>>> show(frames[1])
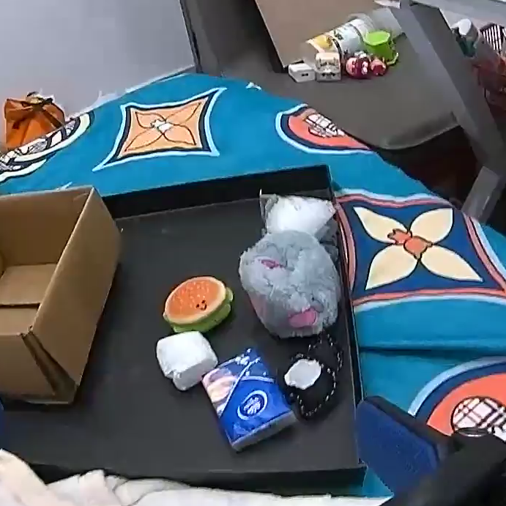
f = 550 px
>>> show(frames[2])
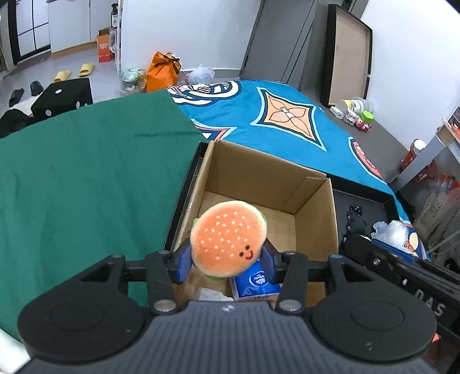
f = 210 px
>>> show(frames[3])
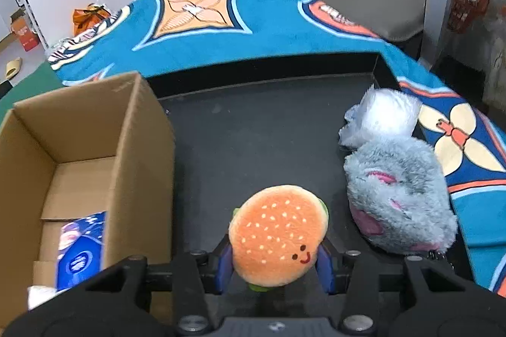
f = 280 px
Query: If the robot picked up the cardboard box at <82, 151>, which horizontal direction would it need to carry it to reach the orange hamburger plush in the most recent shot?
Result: Right.
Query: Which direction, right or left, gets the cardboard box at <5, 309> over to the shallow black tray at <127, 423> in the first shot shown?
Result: Right.
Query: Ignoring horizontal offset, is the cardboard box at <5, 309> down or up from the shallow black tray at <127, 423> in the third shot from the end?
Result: Up.
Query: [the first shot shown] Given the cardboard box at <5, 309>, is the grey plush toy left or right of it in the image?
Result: Right.
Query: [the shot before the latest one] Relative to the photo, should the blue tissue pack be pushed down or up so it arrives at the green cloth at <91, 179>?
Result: Up.
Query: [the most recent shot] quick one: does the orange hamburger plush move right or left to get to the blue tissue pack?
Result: Left.
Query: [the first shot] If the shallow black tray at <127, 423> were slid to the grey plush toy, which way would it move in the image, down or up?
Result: Up.
